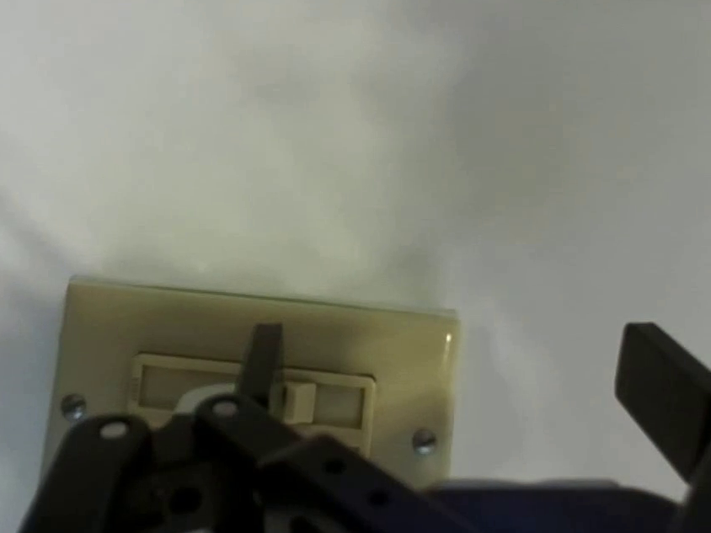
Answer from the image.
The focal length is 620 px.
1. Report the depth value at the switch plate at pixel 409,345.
18 centimeters
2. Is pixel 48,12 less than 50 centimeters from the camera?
yes
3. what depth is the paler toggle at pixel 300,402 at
17 centimeters
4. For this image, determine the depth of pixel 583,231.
22 centimeters
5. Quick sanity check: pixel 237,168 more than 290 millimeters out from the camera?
no
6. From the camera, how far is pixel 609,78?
22 centimeters
